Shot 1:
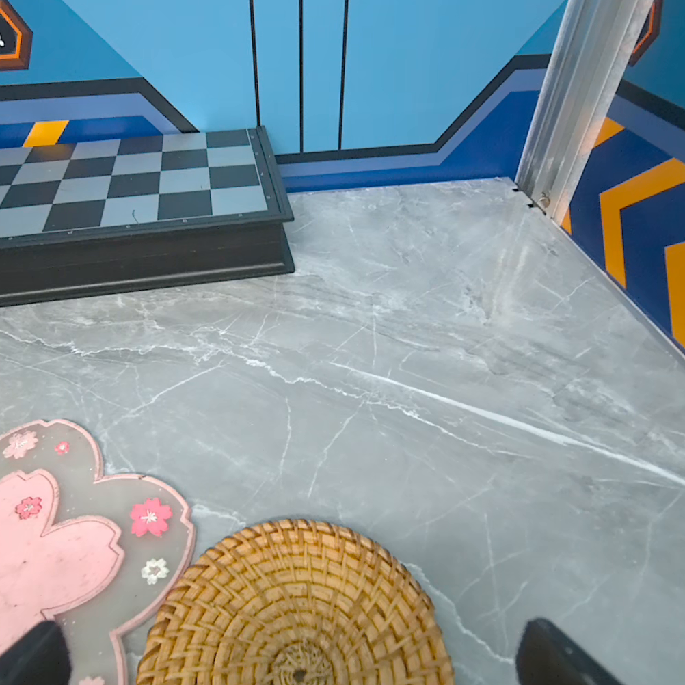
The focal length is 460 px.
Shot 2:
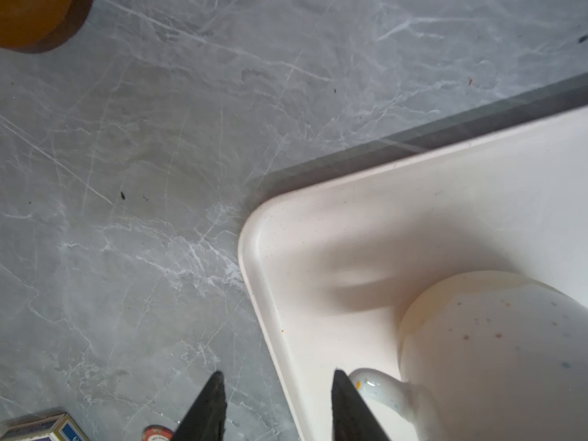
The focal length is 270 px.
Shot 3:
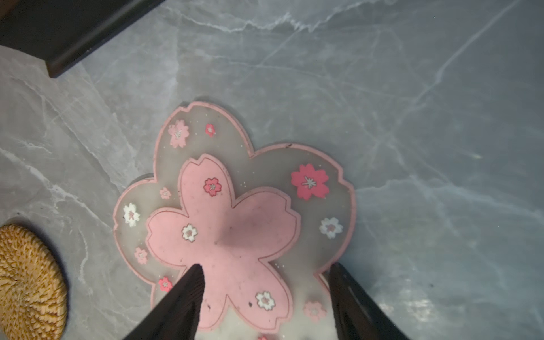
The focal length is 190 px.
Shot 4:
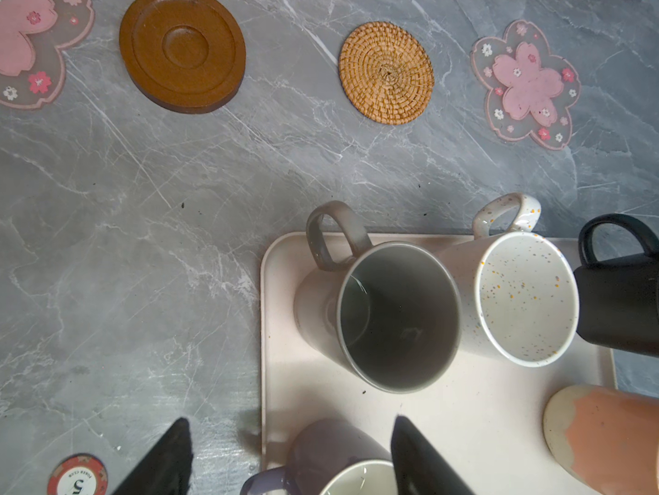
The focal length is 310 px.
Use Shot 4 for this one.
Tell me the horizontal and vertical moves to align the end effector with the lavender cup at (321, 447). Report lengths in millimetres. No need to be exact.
Right by 23 millimeters / down by 130 millimeters
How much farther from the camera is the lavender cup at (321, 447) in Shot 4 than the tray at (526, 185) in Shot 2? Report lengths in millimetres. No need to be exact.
97 millimeters
